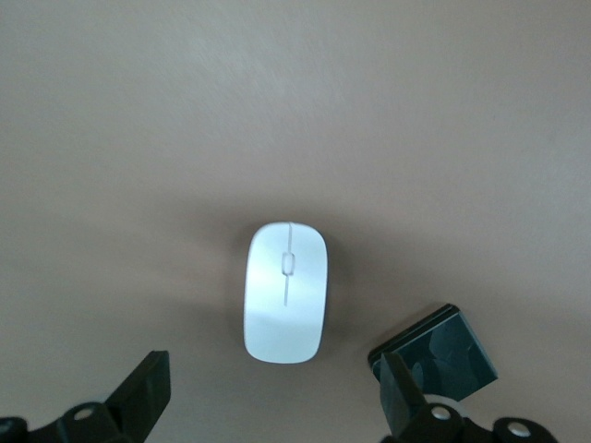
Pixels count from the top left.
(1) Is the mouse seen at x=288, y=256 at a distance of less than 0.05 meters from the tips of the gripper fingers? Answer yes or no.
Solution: No
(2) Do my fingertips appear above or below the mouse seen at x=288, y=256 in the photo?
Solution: Below
